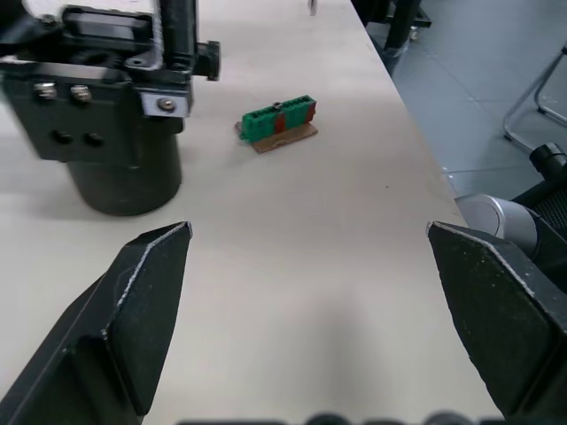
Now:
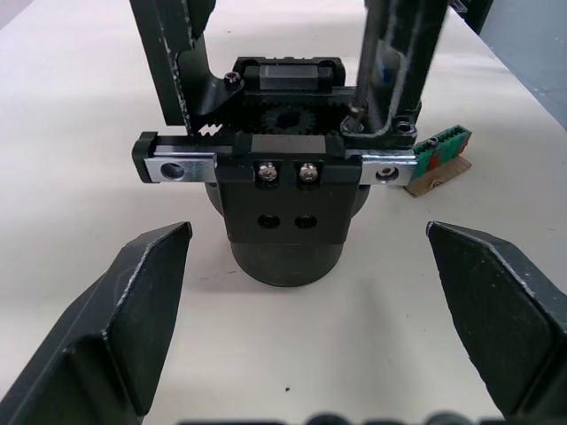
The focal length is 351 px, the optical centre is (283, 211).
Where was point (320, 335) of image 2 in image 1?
hidden
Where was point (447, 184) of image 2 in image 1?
[292, 145]
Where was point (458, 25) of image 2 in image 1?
[348, 17]
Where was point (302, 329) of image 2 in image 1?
hidden
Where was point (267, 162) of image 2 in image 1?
[45, 82]
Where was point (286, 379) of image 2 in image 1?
hidden
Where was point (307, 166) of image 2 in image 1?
[80, 87]
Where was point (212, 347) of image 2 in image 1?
[36, 263]
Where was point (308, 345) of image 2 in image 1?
hidden
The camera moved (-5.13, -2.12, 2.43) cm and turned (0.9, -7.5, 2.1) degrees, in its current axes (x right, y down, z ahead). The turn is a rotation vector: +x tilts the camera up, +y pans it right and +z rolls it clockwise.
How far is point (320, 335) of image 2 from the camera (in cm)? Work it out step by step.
In image 1: hidden, so can't triangulate
Estimated depth: about 12.1 cm
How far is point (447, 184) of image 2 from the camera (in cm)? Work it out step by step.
In image 1: (292, 145)
Lens distortion: small
With the camera's turn undone = (292, 145) rotated by (-0.9, 7.5, -2.1) degrees = (336, 149)
Disparity in x = 336 - 447 = -111 px
Pixels from centre = 336 - 283 = 53 px
Depth = (focal length * move right - pixels from centre * move ahead) / disparity = (351 * (-5.13) - 53 * 2.43) / (-111) = (-1800.63 - 128.79) / (-111) = -1929.42 / (-111) = 17.4 cm
